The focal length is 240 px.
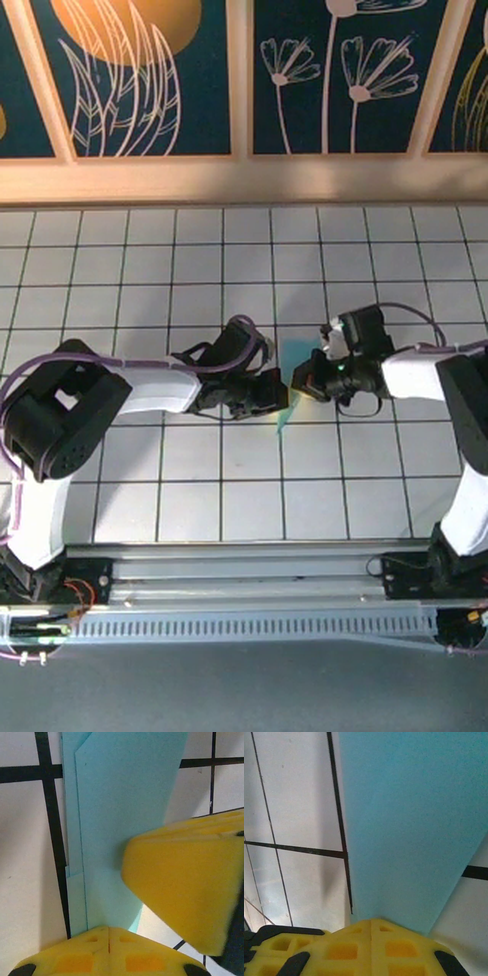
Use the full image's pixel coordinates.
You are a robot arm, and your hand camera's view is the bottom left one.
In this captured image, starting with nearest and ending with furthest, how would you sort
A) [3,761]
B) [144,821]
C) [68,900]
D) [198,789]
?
[3,761] → [68,900] → [144,821] → [198,789]

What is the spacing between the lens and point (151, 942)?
0.078 m

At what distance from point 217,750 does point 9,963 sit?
141mm

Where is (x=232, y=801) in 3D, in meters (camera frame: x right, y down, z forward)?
(0.072, -0.034, 0.159)

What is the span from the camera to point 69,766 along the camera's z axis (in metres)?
0.071

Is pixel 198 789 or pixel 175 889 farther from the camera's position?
pixel 198 789

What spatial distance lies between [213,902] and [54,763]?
0.193 feet

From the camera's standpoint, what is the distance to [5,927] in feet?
0.215

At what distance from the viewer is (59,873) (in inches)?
2.97

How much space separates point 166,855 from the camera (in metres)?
0.072

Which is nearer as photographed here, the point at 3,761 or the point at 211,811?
the point at 3,761

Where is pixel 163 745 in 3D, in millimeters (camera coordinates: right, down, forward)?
(17, -45, 99)

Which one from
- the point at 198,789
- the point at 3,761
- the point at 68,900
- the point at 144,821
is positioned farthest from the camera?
the point at 198,789

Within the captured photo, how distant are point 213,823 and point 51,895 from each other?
62 millimetres

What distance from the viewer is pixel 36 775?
6.4 cm

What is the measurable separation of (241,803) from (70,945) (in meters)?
0.152

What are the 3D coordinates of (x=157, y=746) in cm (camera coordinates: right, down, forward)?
(1.4, -4.4, 9.7)

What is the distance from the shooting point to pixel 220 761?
0.453ft

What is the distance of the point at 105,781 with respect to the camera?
3.21 inches

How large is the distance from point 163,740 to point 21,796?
2.58 inches

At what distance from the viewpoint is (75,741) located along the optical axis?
71mm

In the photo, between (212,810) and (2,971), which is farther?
(212,810)

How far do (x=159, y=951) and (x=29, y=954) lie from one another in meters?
0.041
